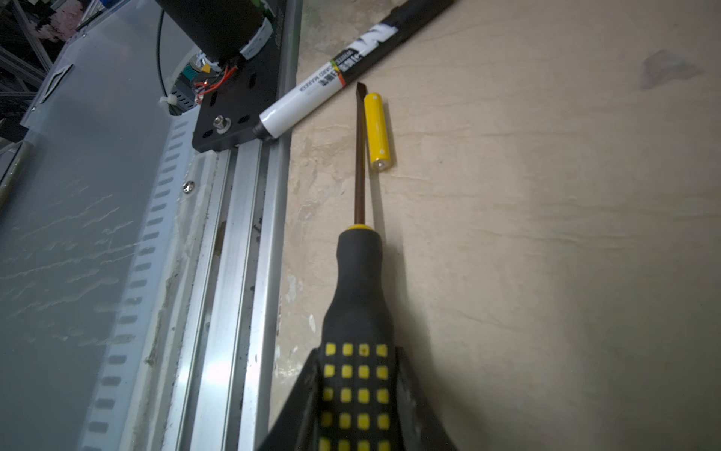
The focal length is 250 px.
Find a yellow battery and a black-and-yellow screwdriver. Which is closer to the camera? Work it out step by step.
Yellow battery: at (379, 149), depth ≈ 12.7 cm
Black-and-yellow screwdriver: at (356, 404), depth ≈ 6.8 cm
Depths: 6.8 < 12.7
Answer: black-and-yellow screwdriver
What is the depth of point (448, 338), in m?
0.10
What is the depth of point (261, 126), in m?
0.16
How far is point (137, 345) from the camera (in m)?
0.16
